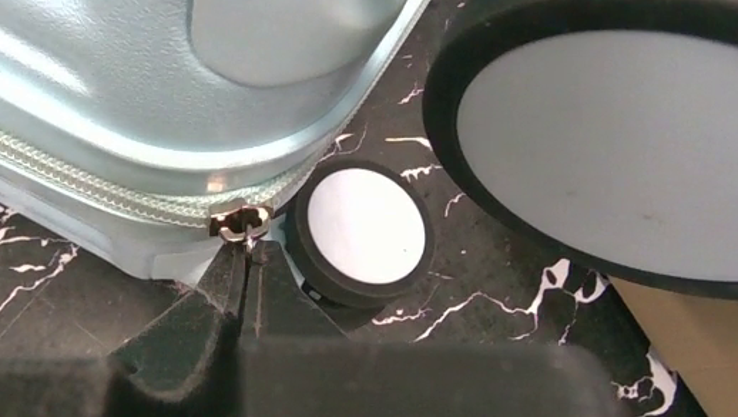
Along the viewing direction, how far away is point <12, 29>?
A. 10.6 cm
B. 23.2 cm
A. 10.6 cm
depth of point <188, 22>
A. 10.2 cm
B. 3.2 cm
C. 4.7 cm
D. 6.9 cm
A. 10.2 cm
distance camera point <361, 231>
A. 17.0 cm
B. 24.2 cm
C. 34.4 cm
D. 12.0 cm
B. 24.2 cm
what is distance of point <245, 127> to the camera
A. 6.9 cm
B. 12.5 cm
B. 12.5 cm
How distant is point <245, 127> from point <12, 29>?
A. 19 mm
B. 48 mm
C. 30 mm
B. 48 mm
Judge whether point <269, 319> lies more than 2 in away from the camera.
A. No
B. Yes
B. Yes
